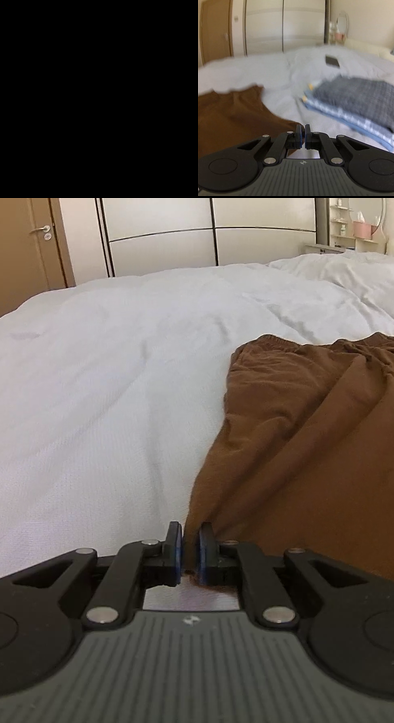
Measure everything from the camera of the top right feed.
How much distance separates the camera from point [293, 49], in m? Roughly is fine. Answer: 2.21 metres
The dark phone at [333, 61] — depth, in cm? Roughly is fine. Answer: 59 centimetres
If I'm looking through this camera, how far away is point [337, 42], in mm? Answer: 1774 millimetres
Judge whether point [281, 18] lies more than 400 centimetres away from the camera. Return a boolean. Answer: false
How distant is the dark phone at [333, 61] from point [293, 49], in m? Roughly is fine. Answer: 1.83 metres
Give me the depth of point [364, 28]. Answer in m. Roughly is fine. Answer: 1.11 metres
